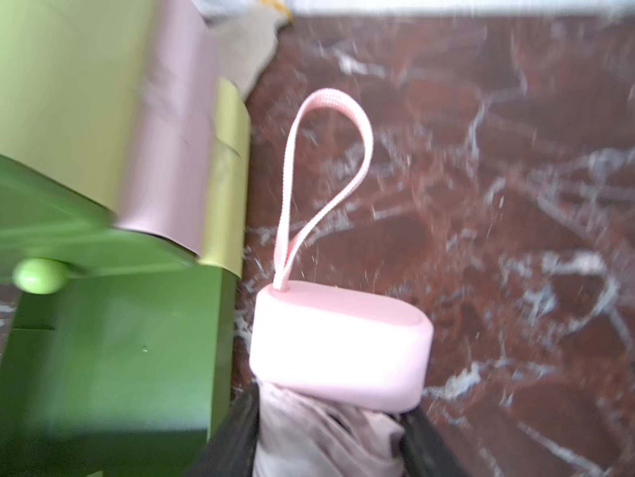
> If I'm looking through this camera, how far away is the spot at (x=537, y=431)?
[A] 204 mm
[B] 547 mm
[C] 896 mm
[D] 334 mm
A
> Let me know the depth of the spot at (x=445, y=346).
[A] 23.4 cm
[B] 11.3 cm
A
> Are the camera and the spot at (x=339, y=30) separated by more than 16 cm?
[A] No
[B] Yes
B
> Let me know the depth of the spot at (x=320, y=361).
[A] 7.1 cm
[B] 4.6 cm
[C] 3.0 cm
A
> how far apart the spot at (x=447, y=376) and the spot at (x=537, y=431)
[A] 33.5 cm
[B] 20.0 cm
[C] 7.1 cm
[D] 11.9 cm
C
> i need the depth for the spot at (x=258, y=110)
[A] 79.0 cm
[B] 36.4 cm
B
